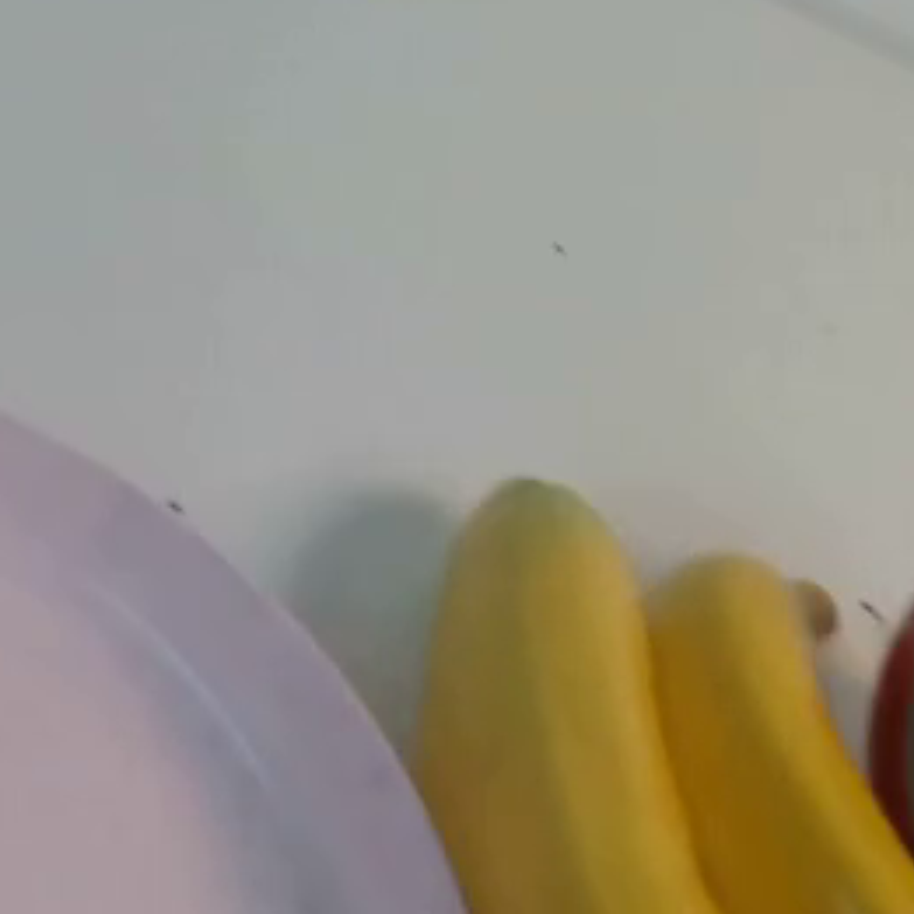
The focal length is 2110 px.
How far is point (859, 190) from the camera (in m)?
0.700
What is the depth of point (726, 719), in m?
0.356
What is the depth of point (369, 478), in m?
0.433
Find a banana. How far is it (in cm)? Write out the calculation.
Pixel: (541, 765)
Edge pixels: (425, 791), (657, 724)
Size in pixels = √((657 - 425)² + (791 - 724)²) = 241 px
Real size ≈ 4.1 cm
Depth = focal length × real size / size in pixels = 2110 × 4.1 / 241 = 35.9 cm
